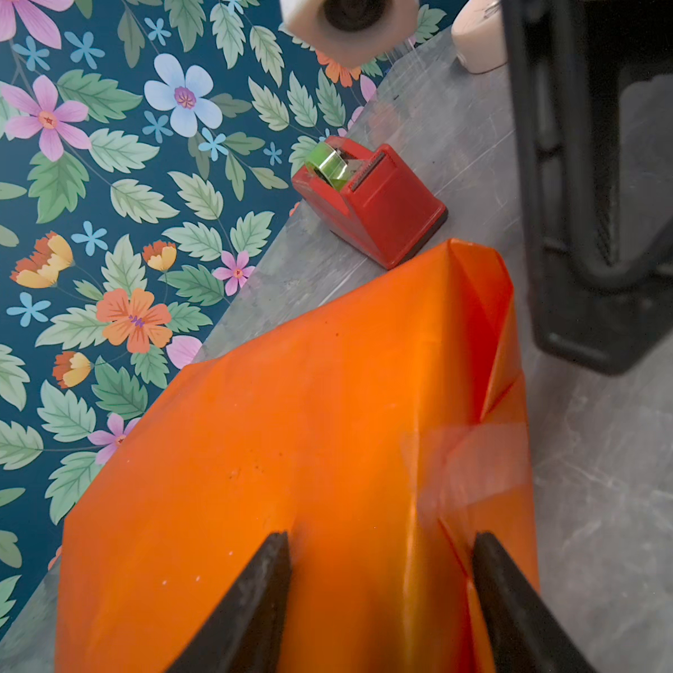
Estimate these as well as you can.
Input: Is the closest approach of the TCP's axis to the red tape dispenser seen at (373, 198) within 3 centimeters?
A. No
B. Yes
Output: A
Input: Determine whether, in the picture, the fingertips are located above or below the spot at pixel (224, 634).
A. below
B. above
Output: B
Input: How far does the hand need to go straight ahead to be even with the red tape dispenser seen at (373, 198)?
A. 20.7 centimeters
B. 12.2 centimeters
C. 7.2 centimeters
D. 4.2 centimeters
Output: A
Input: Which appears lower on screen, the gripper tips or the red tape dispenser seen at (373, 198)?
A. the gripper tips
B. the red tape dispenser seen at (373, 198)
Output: A
